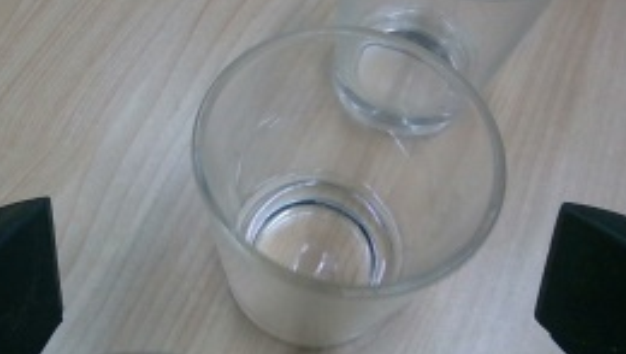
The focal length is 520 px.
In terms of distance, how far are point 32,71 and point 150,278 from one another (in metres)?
0.12

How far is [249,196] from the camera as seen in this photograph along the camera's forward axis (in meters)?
0.20

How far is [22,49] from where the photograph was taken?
23.4 centimetres

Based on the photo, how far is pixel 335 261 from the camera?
198mm

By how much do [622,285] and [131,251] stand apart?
16.1 cm

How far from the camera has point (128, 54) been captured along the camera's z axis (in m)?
0.24

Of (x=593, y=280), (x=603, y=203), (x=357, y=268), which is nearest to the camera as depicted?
(x=593, y=280)

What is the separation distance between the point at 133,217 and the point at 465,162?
0.13m

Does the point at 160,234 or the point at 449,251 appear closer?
the point at 449,251

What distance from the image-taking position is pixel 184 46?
0.797 feet

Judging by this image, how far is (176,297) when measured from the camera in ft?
0.61

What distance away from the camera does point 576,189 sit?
0.742 feet

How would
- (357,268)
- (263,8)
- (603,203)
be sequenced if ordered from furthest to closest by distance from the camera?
(263,8) → (603,203) → (357,268)

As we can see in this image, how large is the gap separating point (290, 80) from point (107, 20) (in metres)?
0.14

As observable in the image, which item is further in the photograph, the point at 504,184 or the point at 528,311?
the point at 528,311

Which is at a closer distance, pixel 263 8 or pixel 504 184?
pixel 504 184

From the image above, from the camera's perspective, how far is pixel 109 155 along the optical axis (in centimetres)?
21.2

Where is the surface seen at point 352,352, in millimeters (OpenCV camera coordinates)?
(14, 62, 185)

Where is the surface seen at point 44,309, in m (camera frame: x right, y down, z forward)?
(-0.045, 0.022, 0.081)

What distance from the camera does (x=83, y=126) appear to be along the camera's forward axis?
21.7 centimetres

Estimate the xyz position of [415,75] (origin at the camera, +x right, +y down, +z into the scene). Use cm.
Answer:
(2.6, -2.6, 14.3)

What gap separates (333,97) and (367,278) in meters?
0.07

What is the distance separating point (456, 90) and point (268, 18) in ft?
0.48
